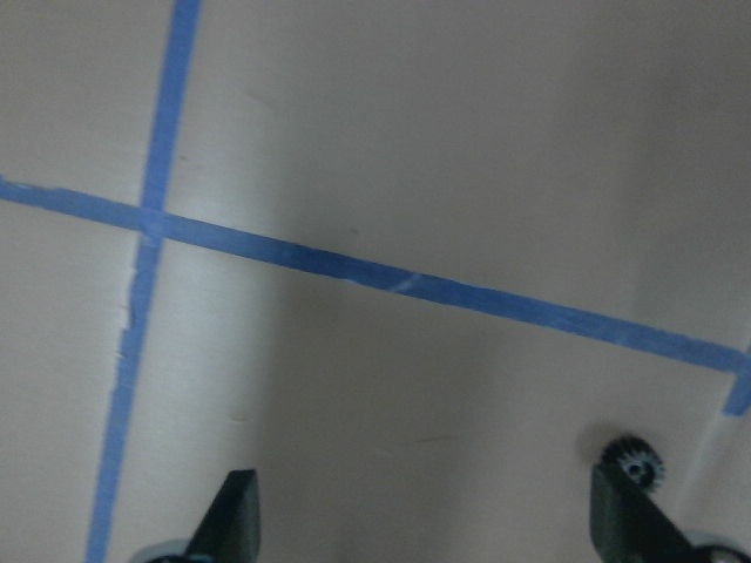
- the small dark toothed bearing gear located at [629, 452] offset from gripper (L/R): 84 millimeters to the right
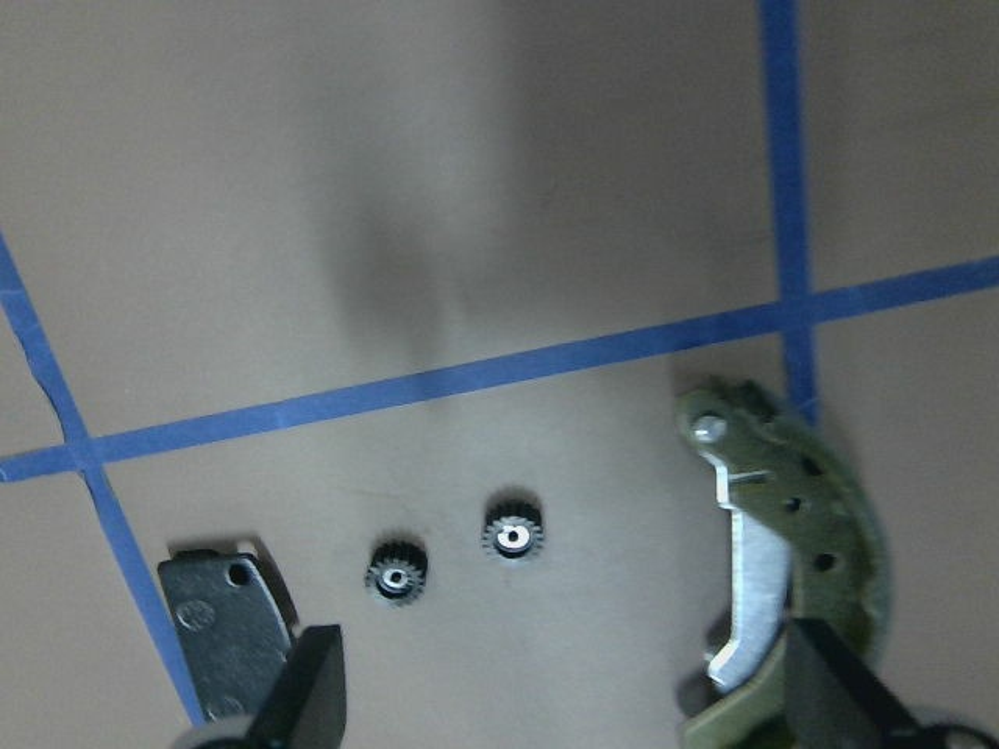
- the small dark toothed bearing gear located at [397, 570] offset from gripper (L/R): 50 millimeters to the left
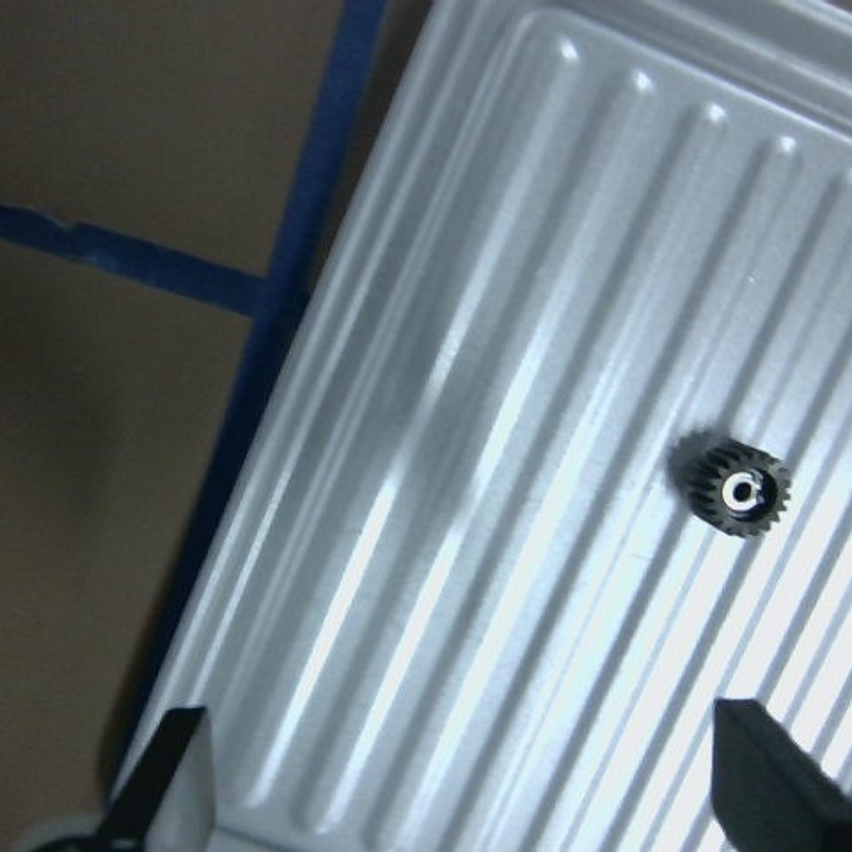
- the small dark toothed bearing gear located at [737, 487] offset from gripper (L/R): 70 millimeters to the right
